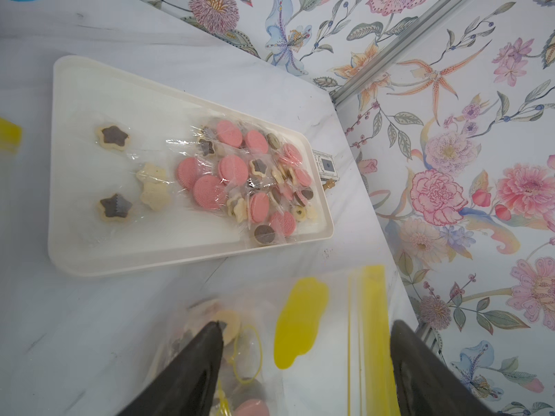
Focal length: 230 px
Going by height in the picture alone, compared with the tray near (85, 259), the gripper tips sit lower.
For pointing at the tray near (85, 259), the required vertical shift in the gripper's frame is down.
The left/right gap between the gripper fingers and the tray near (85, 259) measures 20.1 cm to the left.
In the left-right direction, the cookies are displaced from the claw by 10.4 cm to the left.
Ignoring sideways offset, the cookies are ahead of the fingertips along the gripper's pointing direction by 23.2 cm.
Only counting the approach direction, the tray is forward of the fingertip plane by 10.5 cm.
